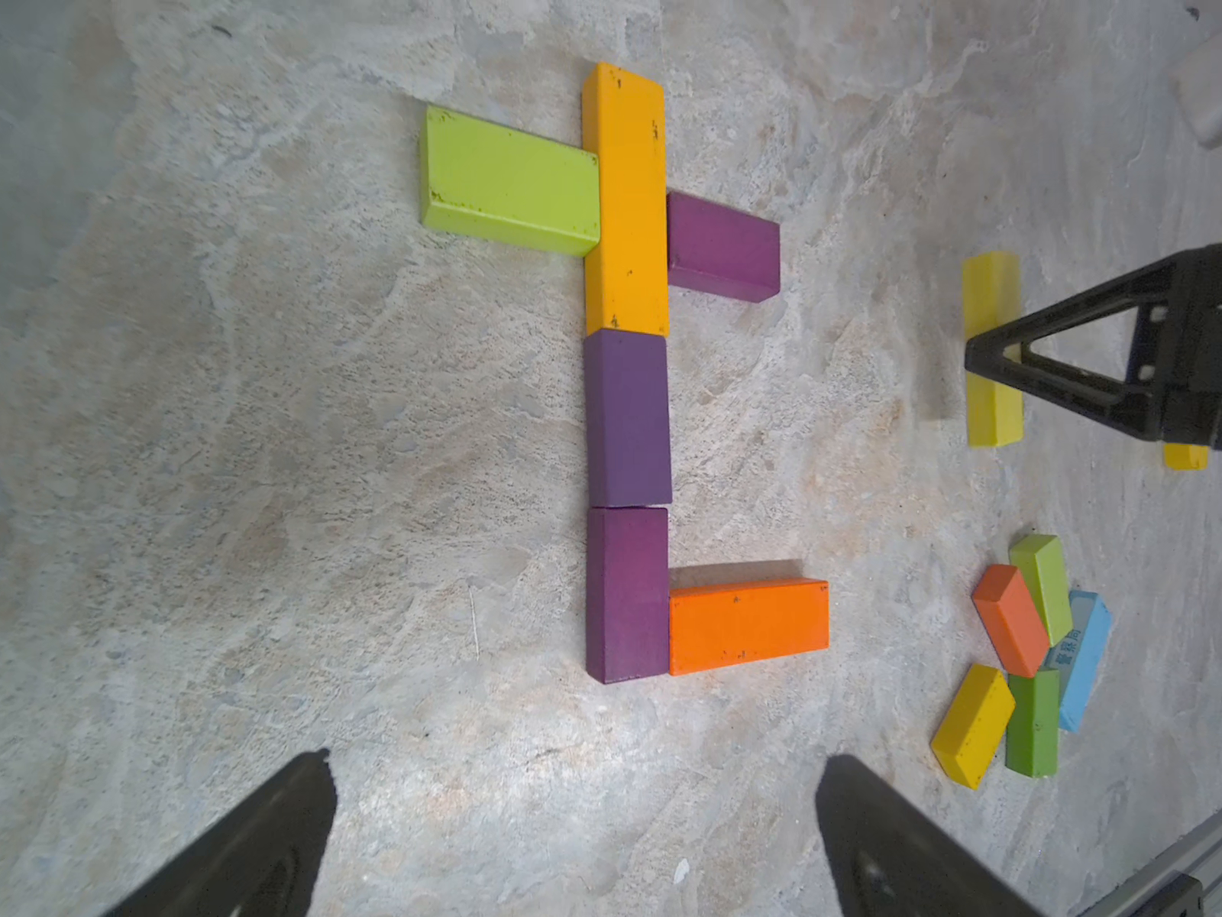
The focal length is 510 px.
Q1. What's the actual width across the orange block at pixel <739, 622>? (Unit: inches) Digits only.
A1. 1.2

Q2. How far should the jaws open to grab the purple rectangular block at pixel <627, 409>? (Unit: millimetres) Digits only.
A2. 31

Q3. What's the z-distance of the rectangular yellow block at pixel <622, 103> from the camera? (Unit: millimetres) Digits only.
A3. 186

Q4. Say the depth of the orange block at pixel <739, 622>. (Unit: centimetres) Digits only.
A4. 20.6

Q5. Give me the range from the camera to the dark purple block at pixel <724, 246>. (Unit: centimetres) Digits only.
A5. 20.6

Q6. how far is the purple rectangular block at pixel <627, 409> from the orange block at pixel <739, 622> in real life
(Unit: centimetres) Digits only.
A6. 9.3

